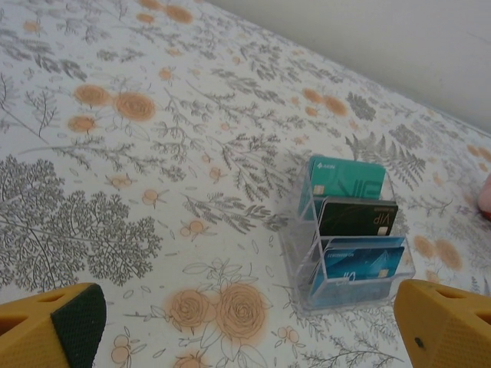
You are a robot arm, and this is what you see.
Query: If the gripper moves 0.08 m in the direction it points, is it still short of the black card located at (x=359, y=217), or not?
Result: yes
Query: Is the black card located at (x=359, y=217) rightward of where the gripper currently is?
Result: yes
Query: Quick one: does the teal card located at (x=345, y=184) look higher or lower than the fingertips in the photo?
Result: In the photo, the teal card located at (x=345, y=184) appears higher than the fingertips.
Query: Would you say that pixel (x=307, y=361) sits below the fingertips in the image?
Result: Yes.
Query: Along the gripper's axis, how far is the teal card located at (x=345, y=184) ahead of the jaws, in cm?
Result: About 18.3 cm along the axis.
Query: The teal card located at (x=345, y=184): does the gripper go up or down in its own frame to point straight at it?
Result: In the tool frame, the vertical direction toward the teal card located at (x=345, y=184) is down.
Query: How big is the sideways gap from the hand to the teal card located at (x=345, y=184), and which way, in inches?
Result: Roughly 3.6 in to the right.
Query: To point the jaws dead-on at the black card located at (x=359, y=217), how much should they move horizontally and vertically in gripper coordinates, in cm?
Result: Shift 10.0 cm to the right and 6.9 cm down.
